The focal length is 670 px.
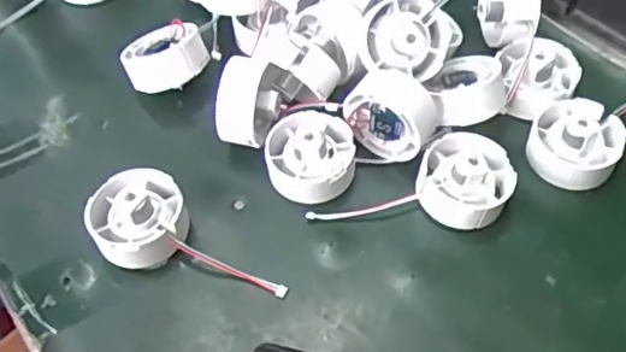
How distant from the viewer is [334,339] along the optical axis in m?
0.362

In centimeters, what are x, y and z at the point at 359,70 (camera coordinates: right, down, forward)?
(3.1, -6.9, 44.2)

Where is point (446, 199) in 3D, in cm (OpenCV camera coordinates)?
(7.8, 1.4, 39.5)

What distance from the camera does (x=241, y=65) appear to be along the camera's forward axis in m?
0.418

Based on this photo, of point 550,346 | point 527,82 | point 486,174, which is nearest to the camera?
point 550,346

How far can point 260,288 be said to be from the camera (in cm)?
38.2

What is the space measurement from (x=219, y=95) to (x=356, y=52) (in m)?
0.096

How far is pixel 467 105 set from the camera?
41.4 cm

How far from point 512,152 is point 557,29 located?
4.55 inches

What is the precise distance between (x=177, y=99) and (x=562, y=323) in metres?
0.284

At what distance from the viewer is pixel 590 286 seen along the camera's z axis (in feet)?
1.242

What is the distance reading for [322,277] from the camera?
0.384 metres

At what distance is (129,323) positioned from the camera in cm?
37.4

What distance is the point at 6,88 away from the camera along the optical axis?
1.640 feet

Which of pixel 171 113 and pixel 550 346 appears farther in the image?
pixel 171 113

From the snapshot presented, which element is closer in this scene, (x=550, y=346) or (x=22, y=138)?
(x=550, y=346)

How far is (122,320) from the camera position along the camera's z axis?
1.231ft

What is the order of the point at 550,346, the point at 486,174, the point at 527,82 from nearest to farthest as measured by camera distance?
the point at 550,346 < the point at 486,174 < the point at 527,82

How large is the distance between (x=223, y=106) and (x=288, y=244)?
92mm

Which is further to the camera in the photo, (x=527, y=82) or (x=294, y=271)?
(x=527, y=82)

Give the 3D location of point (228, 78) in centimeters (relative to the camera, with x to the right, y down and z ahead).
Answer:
(-5.1, -5.9, 40.5)

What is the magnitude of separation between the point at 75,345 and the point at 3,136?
16.6 cm

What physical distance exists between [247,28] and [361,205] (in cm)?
16.3
